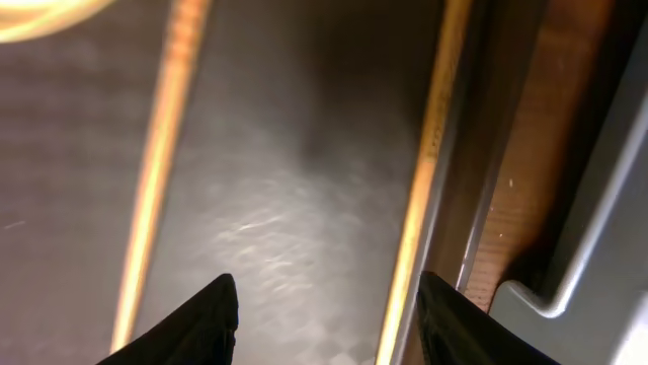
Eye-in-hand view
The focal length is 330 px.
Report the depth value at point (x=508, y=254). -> 15.0 cm
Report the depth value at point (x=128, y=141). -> 13.9 cm
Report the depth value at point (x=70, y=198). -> 14.7 cm
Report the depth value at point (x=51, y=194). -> 14.7 cm
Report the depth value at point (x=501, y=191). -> 14.1 cm
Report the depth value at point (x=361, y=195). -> 14.5 cm
